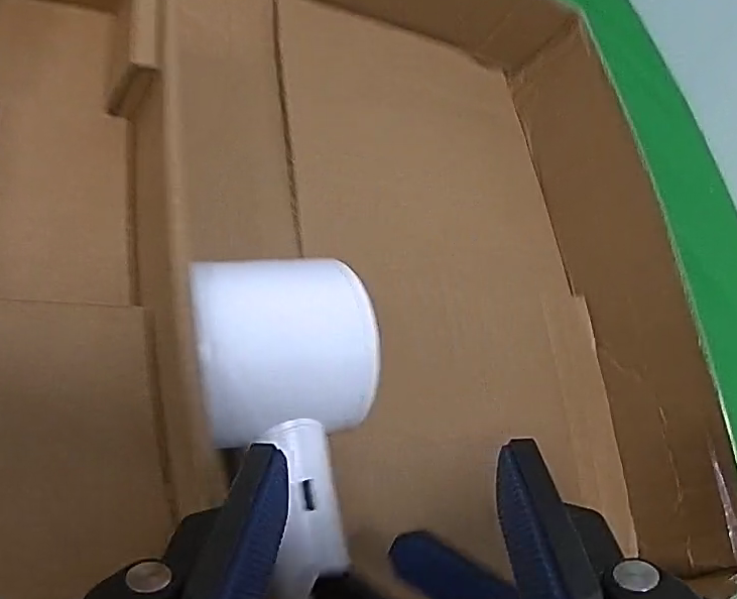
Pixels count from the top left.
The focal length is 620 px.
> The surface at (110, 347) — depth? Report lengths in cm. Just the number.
15.4
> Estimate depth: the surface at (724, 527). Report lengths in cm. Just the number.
25.2
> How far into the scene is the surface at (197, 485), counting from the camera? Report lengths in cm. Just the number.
14.0
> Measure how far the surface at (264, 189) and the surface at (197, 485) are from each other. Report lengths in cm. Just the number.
15.1
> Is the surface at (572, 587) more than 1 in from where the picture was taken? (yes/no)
yes
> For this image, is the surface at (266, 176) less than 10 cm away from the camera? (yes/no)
no
